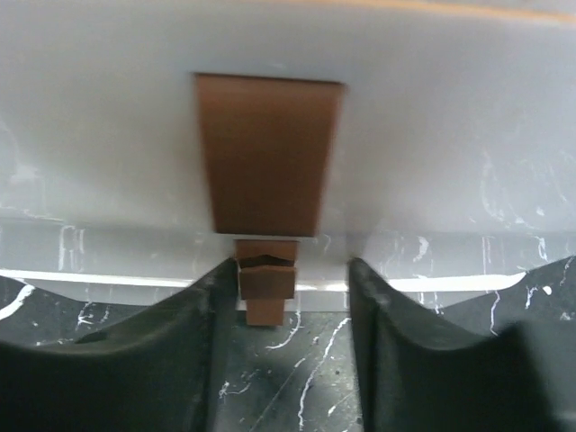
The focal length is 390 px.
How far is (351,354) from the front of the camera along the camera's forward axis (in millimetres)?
244

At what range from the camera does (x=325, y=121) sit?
6.1 cm

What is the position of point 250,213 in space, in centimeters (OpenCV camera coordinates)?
(-0.8, 0.0, 8.6)

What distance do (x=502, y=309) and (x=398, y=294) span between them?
0.663 feet

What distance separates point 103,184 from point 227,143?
0.03 meters

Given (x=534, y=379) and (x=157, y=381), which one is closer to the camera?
(x=534, y=379)

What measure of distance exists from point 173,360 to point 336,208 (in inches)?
1.88

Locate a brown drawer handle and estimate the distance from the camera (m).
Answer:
(267,153), 0.068 m

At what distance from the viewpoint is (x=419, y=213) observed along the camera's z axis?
3.73 inches

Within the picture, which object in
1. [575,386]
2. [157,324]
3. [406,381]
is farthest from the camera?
[157,324]

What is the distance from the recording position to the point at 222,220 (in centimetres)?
8.9

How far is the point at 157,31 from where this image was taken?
0.162 feet

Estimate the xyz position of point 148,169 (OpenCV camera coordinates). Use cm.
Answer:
(-2.7, -0.9, 7.7)

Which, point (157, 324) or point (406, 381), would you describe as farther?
point (157, 324)

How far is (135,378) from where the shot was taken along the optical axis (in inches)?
2.43

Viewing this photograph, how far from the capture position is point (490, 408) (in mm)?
40

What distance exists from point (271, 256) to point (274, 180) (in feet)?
0.16

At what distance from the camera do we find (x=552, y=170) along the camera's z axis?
0.07 metres
